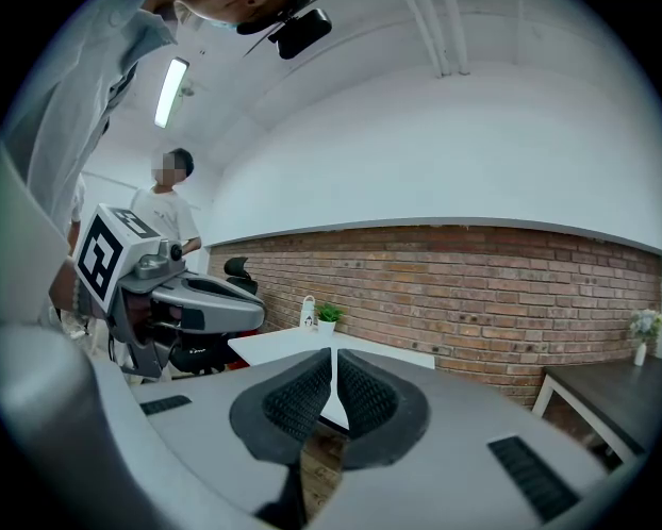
Which is at less depth: the surface at 310,280 or the white table at 293,343? Reply in plain English. -> The white table at 293,343 is the nearer one.
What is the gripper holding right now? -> Nothing, it's empty.
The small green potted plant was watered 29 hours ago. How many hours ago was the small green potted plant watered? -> It was watered 29 hours ago.
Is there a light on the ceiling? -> Yes, there is.
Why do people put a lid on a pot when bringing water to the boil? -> A lid keeps the heat in, so the water boils sooner.
Say the depth of the surface at 192,191. I need it in cm. Reply in plain English. -> The camera is 273 cm from the surface at 192,191.
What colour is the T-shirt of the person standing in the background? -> The T-shirt is white.
How far is the white table at 293,343 away from the surface at 353,274? I need it in cm. Reply in plain English. -> Somewhere around 56 cm.
Distance, the surface at 192,191 to the surface at 275,295? I need it in cm. Reply in plain English. -> Approximately 345 cm.
